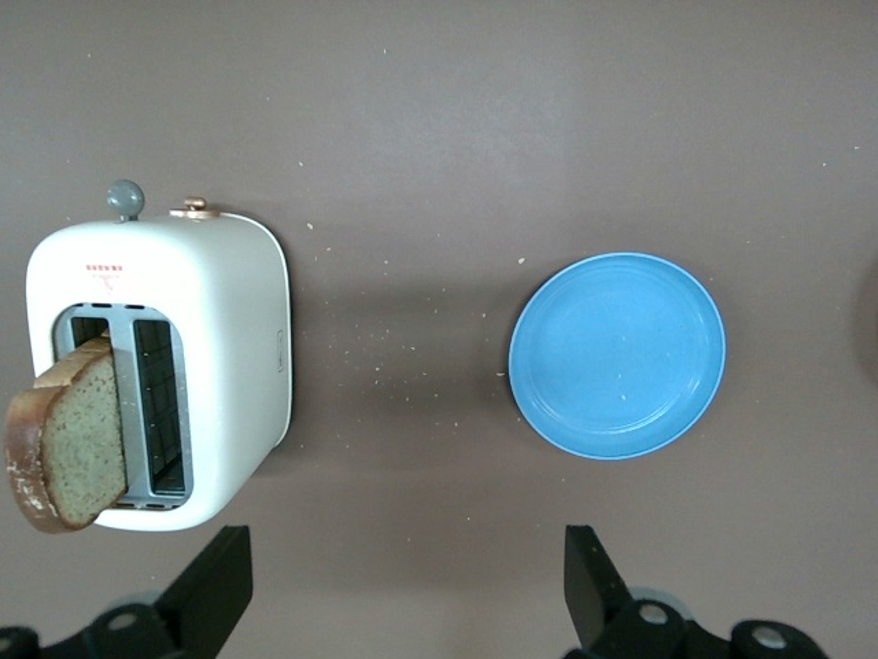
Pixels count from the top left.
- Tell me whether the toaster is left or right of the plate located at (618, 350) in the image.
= left
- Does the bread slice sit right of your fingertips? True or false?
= False.
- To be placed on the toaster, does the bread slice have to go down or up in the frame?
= up
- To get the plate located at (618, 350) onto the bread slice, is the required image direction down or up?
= down
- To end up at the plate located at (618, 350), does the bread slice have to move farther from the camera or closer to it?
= farther
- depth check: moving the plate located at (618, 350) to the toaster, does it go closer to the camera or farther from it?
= closer
